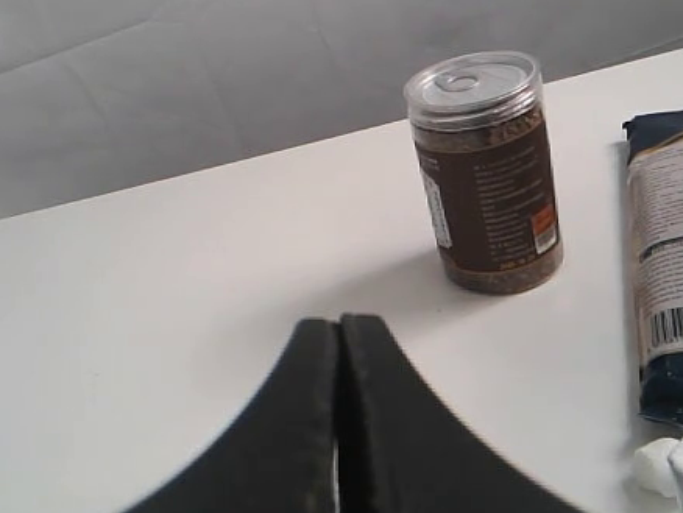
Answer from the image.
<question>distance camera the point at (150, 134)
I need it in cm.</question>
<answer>86.2 cm</answer>
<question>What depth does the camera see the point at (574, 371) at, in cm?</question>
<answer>37.4 cm</answer>
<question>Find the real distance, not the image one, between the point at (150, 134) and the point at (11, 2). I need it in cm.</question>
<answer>19.4 cm</answer>
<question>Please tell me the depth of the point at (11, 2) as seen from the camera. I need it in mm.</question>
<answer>767 mm</answer>
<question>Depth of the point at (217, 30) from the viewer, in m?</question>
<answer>0.792 m</answer>
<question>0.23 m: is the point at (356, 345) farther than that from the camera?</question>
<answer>no</answer>
